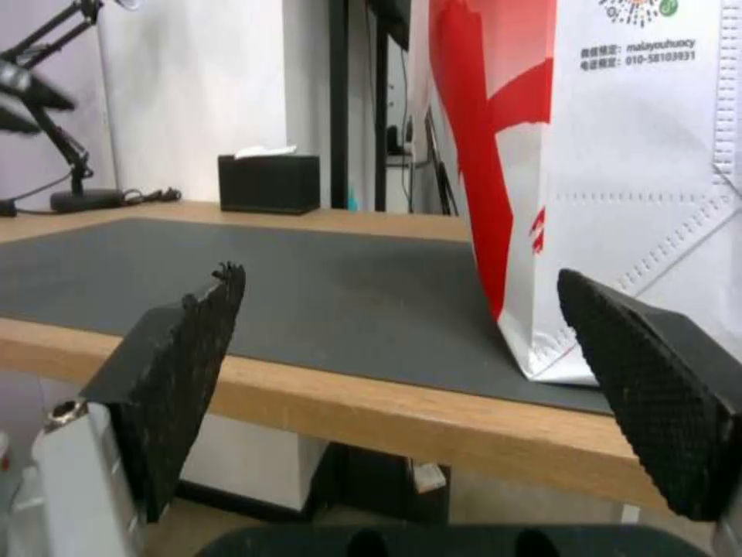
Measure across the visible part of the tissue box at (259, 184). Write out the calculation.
Actual span ≈ 22.6 cm
Endpoints: (219, 184), (319, 184)
Span in pixels = 319 − 219 = 100 px
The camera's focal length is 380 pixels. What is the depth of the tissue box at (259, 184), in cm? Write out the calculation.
Distance = focal length × actual span ÷ span in pixels = 380 × 22.6 ÷ 100 = 85.9 cm
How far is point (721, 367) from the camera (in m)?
0.077
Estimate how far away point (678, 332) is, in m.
0.087
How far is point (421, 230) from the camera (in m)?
0.695
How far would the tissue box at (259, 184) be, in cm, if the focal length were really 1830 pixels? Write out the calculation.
Distance = focal length × actual span ÷ span in pixels = 1830 × 22.6 ÷ 100 = 413.6 cm
